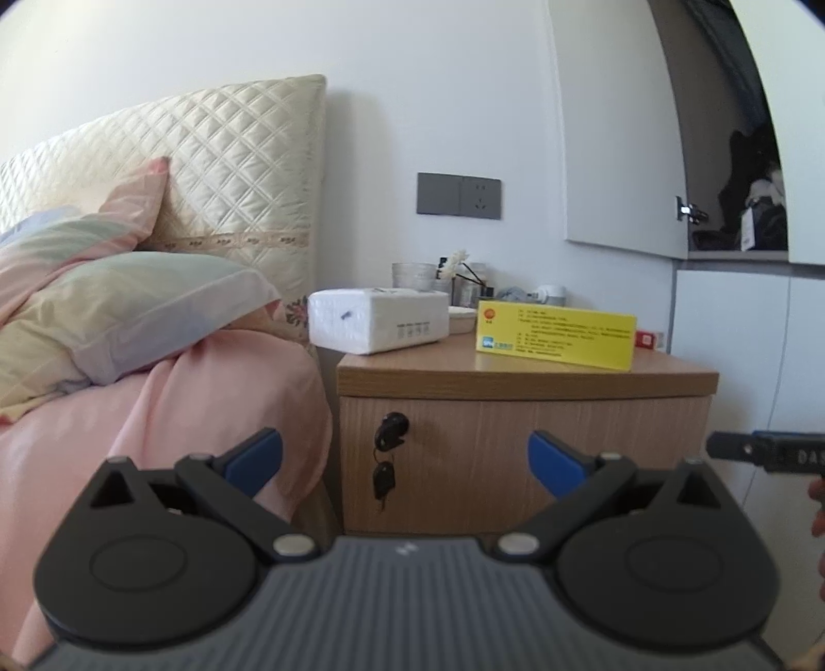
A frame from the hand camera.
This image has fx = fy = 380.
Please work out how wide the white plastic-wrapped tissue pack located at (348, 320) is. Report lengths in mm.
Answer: 57mm
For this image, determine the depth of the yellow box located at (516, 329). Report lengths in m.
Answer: 0.364m
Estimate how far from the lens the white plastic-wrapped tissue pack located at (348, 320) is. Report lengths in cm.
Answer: 34.9cm
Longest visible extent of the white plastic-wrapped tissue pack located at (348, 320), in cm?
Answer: 15.5cm
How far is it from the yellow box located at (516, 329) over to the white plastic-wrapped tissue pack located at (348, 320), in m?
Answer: 0.162m
